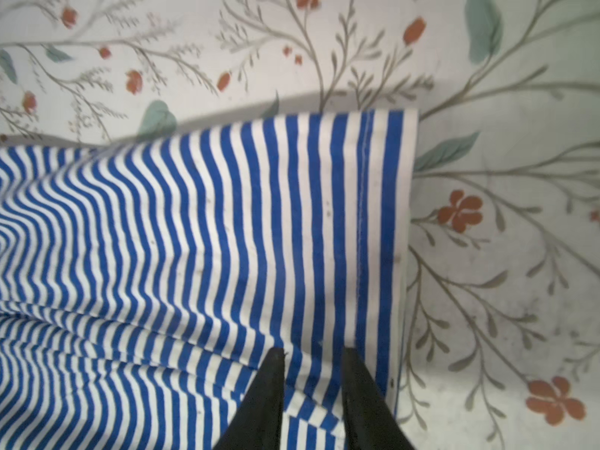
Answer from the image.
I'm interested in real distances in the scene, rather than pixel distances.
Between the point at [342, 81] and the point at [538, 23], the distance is 7.2 centimeters.
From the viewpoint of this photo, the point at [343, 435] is 11.5 centimeters away.
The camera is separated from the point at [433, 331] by 10.3 centimeters.
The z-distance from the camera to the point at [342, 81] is 10.6 centimeters.
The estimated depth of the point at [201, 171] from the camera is 11.9 centimeters.
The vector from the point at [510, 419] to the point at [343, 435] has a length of 6.9 centimeters.
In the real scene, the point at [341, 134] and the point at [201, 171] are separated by 6.6 centimeters, point to point.
